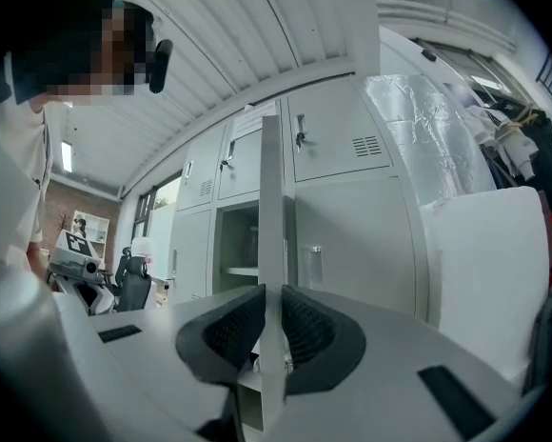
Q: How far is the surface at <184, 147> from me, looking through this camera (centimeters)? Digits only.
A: 176.6
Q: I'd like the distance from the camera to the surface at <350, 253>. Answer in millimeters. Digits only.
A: 292
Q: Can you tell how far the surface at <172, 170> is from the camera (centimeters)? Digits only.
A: 223.4
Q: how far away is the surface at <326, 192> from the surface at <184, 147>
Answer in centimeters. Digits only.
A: 229.6
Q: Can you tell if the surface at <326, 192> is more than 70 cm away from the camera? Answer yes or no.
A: no
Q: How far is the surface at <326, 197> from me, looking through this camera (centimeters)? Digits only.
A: 34.1
